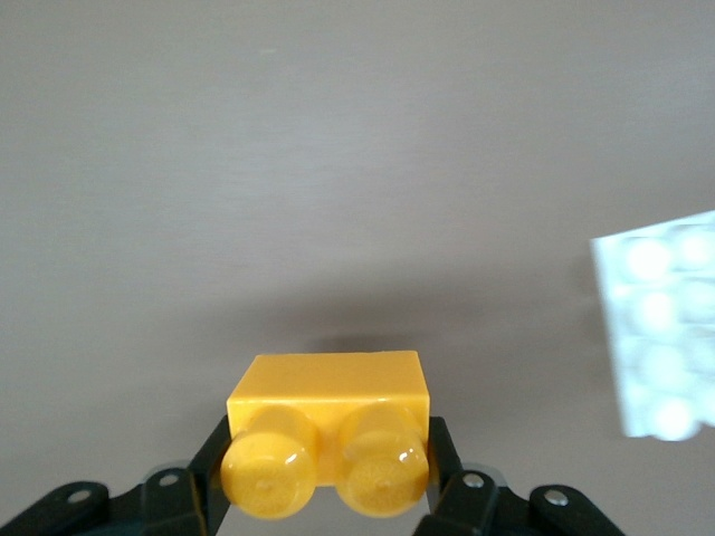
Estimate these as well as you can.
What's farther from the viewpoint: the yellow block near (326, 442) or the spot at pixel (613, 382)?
The spot at pixel (613, 382)

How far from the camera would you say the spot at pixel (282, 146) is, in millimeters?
Approx. 236 millimeters

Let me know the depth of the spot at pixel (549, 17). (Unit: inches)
Approx. 9.5 inches

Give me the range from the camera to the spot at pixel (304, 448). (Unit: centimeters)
Approx. 12.2 centimeters

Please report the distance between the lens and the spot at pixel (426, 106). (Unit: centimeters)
Approx. 24.0 centimeters

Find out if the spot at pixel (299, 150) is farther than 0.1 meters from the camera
Yes

